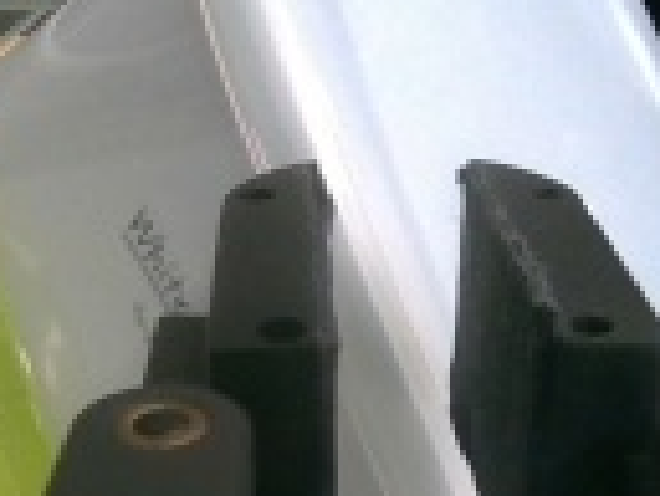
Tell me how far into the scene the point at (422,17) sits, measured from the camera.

5.5in

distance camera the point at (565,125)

6.8in

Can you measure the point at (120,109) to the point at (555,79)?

3.0in

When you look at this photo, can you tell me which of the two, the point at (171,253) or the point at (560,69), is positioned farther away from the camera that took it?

The point at (560,69)

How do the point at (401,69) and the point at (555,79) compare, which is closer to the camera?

The point at (401,69)

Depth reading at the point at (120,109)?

4.9in

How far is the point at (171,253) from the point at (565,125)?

3.1in

